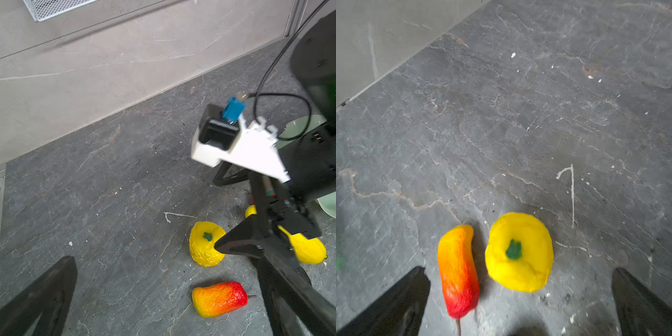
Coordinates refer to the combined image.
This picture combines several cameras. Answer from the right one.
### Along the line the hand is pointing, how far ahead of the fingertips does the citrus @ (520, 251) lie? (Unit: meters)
The citrus @ (520, 251) is 0.049m ahead.

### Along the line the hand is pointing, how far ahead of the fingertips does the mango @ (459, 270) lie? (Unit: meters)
The mango @ (459, 270) is 0.064m ahead.

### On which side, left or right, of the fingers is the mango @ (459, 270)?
Left, that's it.

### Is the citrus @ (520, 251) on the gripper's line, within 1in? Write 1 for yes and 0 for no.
0

